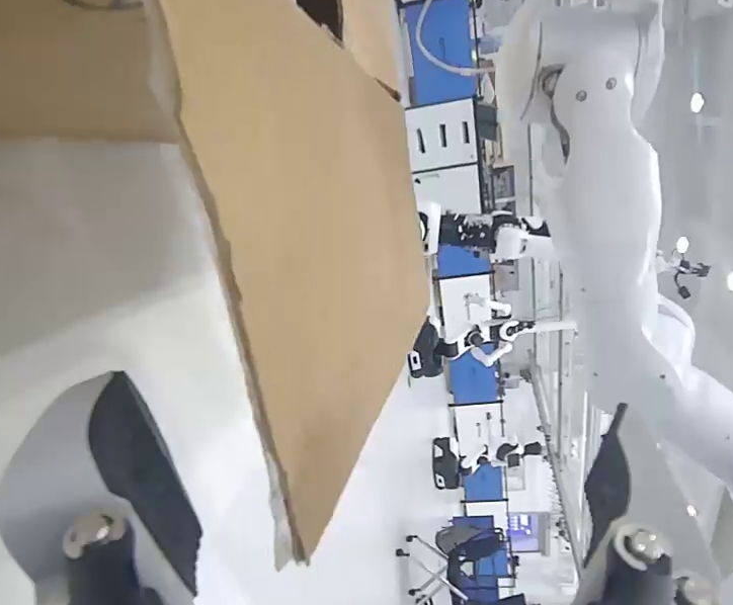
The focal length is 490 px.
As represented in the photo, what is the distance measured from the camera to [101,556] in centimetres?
7.1

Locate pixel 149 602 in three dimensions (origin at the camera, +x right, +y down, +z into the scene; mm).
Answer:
(-34, 47, 69)

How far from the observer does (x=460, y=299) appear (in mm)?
5692

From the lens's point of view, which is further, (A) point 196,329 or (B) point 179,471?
(A) point 196,329

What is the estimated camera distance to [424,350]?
17.412 ft

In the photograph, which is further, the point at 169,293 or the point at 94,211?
the point at 169,293

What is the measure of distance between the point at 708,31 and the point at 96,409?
755.7cm

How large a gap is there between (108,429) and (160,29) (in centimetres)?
6.9

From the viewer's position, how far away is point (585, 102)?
33.0 cm

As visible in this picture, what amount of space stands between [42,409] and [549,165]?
0.354 metres

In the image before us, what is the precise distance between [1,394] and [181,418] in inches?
5.40

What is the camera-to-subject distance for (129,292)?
0.296 metres

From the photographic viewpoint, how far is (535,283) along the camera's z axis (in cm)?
615.7

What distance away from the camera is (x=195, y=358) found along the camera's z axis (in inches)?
14.14

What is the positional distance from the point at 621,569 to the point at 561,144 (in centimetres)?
33.7

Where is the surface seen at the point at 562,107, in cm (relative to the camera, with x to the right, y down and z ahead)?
(12.9, -12.7, 33.7)

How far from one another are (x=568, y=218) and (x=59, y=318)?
1.097 feet

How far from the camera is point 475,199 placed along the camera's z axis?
118.76 inches

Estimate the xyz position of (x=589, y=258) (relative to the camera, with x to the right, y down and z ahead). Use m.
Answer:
(0.170, -0.033, 0.374)

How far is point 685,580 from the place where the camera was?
0.235 feet
